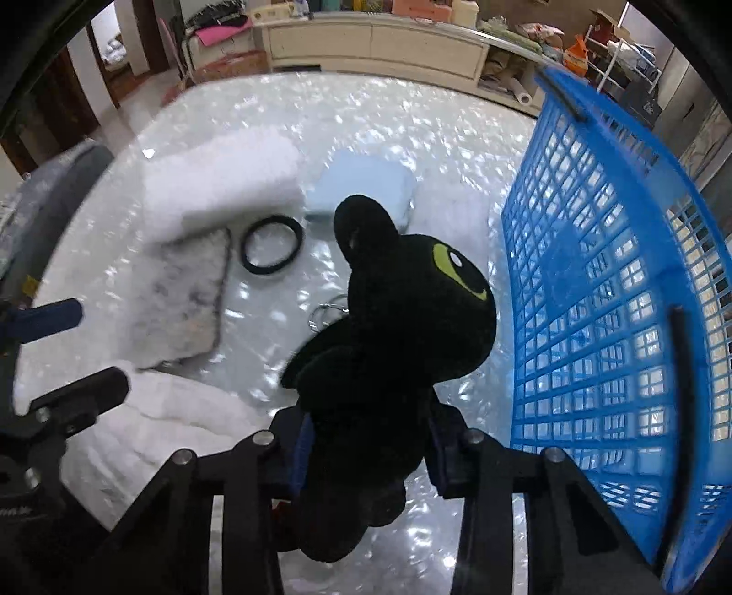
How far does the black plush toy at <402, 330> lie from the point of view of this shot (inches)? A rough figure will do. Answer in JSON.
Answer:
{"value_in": 3}
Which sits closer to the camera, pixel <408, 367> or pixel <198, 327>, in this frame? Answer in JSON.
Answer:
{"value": "pixel <408, 367>"}
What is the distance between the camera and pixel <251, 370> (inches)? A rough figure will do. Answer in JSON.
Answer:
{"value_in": 5}
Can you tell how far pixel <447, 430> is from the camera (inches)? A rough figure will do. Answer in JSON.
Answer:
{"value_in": 3}
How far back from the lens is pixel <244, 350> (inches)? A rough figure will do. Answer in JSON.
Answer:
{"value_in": 5}
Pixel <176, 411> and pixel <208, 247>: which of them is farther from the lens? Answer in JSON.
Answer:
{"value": "pixel <208, 247>"}
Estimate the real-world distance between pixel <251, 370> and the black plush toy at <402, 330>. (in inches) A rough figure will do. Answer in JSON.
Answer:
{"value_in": 3}
